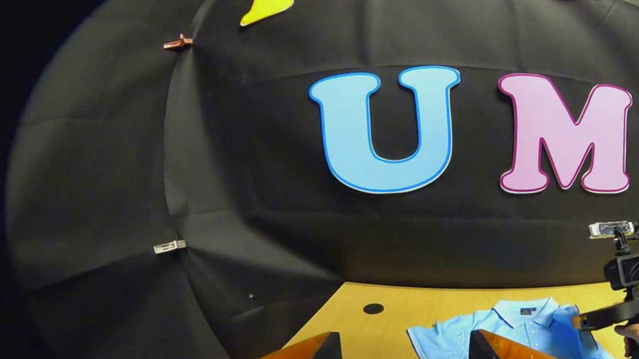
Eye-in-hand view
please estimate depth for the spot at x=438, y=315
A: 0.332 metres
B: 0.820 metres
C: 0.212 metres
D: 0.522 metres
D
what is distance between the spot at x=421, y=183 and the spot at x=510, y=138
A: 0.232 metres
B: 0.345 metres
A
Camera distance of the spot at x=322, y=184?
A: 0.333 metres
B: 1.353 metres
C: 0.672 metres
C
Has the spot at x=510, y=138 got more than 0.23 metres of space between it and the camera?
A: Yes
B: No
A
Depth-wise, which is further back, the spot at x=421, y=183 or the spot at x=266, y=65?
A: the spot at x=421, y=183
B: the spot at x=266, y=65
B
